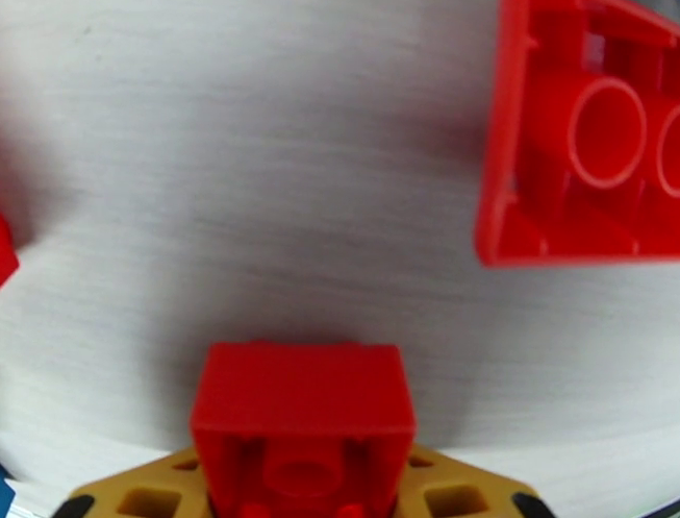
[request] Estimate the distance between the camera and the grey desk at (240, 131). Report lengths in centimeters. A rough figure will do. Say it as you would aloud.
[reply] Six centimetres
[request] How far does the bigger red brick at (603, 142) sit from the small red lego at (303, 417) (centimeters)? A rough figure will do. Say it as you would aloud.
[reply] Five centimetres
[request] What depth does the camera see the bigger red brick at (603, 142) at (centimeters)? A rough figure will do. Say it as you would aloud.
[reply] Four centimetres
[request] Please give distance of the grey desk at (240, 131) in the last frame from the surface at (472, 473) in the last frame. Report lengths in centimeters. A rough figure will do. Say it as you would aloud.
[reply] Seven centimetres
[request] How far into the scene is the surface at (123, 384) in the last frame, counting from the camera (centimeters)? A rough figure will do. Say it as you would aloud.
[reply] Eight centimetres
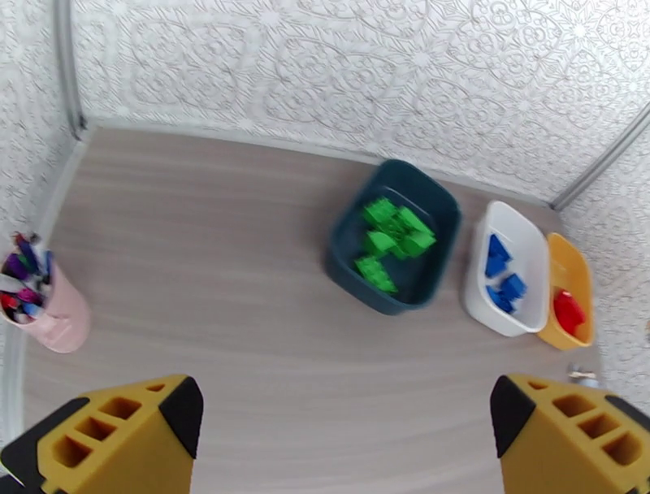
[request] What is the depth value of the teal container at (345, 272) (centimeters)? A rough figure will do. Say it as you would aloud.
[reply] Forty-three centimetres
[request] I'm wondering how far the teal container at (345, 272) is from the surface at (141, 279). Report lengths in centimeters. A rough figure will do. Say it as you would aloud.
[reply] Twenty-seven centimetres
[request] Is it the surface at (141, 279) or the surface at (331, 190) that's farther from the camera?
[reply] The surface at (331, 190)
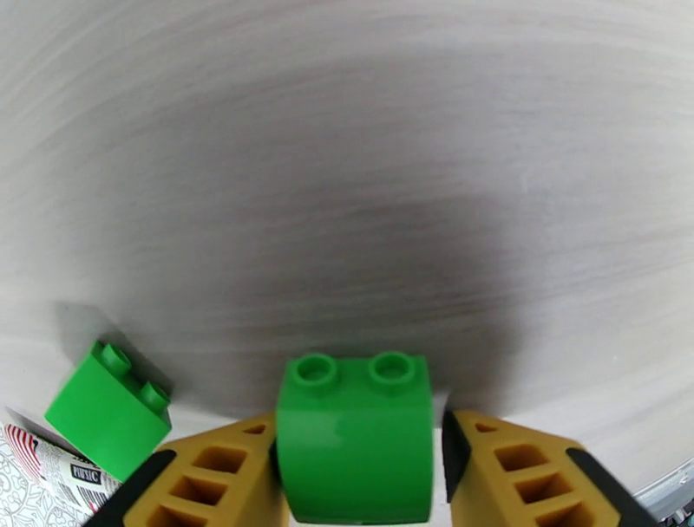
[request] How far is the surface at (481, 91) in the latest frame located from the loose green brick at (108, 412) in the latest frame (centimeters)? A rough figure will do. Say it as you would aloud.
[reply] Eleven centimetres
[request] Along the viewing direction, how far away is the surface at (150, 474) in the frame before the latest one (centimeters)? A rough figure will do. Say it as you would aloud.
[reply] Six centimetres
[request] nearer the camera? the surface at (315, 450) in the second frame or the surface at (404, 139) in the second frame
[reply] The surface at (315, 450) in the second frame
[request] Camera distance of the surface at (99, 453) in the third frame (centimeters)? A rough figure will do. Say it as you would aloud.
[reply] Seven centimetres
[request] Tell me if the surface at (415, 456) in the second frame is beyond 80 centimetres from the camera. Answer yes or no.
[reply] No
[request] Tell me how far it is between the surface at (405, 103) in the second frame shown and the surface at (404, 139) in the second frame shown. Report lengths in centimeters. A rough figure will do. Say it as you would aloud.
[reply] Nine centimetres
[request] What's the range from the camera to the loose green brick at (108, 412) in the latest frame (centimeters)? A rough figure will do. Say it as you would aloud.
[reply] Seven centimetres
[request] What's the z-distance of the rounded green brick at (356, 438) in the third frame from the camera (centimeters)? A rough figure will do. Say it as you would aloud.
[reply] Six centimetres
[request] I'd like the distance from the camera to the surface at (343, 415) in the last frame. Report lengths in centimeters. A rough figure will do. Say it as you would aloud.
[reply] Six centimetres
